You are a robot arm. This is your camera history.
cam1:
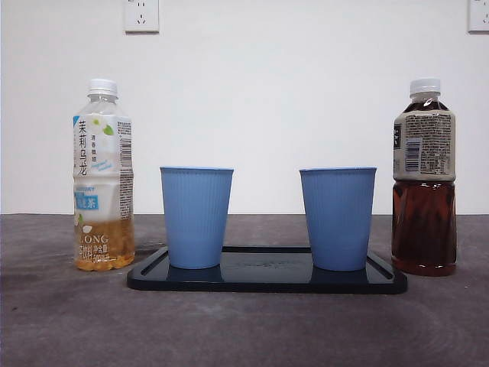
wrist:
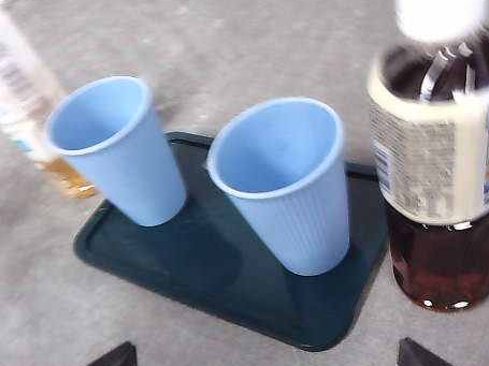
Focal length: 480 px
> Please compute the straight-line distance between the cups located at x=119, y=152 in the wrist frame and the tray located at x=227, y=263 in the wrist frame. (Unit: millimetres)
114 millimetres
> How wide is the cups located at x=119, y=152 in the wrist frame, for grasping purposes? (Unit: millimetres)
69 millimetres
